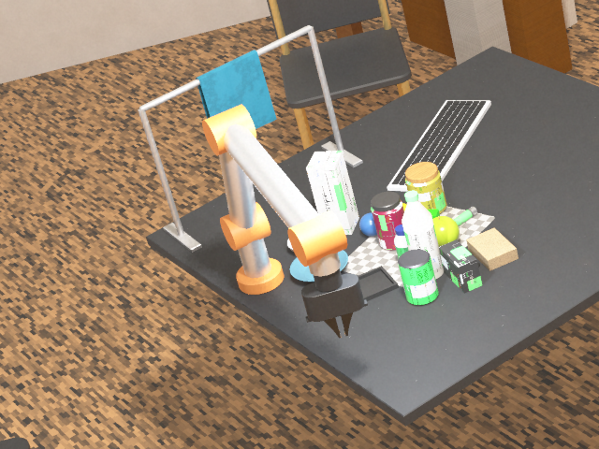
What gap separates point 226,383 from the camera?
5.112 meters

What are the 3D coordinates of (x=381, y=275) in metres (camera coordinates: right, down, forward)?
(0.192, 0.119, 3.821)

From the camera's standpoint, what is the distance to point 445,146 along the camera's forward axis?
4229mm

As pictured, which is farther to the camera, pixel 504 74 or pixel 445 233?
pixel 504 74

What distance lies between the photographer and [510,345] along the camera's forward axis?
3.490 m

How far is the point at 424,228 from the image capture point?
145.27 inches

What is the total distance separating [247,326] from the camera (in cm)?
534.5

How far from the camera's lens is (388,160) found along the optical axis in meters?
4.270

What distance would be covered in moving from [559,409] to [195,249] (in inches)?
48.28

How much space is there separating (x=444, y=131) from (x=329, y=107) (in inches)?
12.21

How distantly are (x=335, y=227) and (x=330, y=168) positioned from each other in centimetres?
65.5

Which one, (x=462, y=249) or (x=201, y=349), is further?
(x=201, y=349)

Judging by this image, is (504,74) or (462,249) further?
(504,74)

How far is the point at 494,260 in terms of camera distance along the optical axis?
373.1 centimetres

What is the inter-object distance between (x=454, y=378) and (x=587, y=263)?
46.5cm

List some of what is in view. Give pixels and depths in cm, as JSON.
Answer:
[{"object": "tray", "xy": [376, 282], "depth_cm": 380.0}, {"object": "box", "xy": [492, 249], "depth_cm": 375.7}]

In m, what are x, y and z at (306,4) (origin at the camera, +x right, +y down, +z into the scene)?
(0.025, -0.789, 5.840)

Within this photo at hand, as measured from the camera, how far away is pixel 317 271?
10.847ft
